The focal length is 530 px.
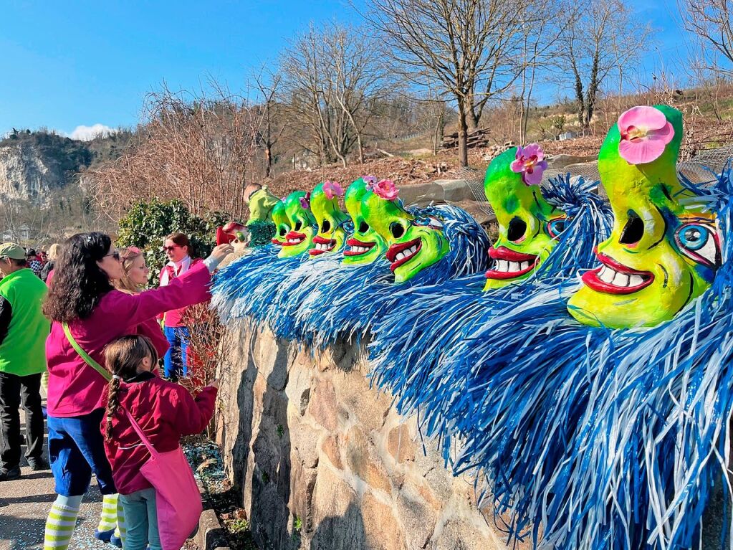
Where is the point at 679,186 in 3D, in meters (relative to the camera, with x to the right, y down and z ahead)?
(0.73, -0.21, 1.23)

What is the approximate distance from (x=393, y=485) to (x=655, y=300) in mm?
1050

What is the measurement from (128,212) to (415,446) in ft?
24.0

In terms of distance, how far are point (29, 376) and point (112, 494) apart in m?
1.71

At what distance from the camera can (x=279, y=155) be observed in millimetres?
26215

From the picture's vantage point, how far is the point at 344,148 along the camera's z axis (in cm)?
2558

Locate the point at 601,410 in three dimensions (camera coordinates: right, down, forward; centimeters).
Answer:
(46, 26, 103)

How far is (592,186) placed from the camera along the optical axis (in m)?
1.89

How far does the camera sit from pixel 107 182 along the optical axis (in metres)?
10.4

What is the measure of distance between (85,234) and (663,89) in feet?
24.2

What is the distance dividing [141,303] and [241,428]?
1.52m

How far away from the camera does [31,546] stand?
3.10 meters

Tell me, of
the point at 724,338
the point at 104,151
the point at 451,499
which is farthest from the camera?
the point at 104,151

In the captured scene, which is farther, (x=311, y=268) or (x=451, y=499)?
(x=311, y=268)

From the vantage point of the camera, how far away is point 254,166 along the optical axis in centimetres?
943

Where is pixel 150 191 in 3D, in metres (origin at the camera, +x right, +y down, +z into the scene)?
(-3.87, -1.50, 9.38)

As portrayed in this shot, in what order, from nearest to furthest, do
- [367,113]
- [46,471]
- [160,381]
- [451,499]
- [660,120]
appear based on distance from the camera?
[660,120], [451,499], [160,381], [46,471], [367,113]

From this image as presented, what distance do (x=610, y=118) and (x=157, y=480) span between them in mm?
11406

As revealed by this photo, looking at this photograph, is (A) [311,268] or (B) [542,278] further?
(A) [311,268]

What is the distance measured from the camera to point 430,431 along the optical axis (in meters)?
1.44

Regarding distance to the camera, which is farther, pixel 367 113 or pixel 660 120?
pixel 367 113

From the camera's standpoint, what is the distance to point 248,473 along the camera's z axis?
3413 millimetres

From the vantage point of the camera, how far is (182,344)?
4.26m
